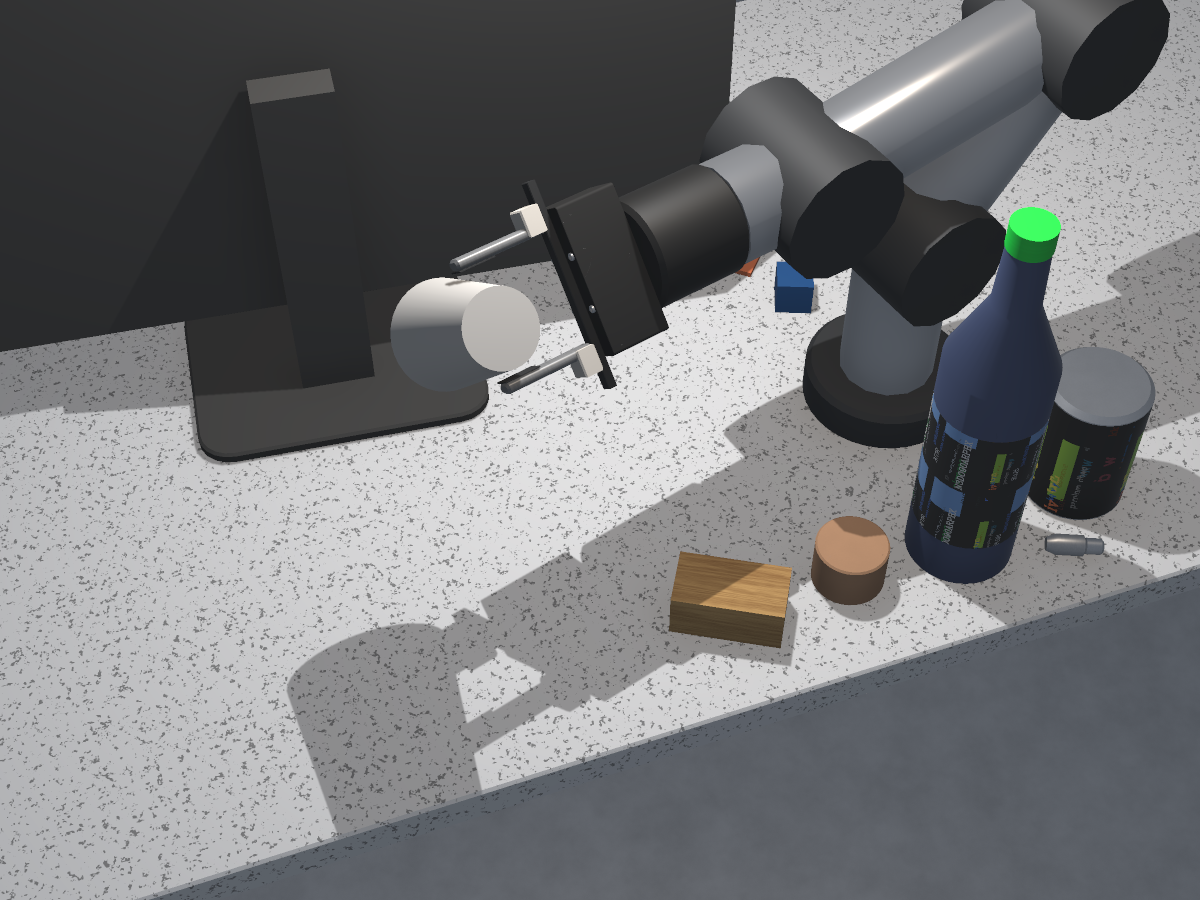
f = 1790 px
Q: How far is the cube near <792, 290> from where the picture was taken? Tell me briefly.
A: Estimated at 1.41 m.
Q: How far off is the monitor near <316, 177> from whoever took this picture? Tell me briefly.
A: It's 1.21 m away.
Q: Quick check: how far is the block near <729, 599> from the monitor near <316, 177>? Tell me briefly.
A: Roughly 0.40 m in a straight line.
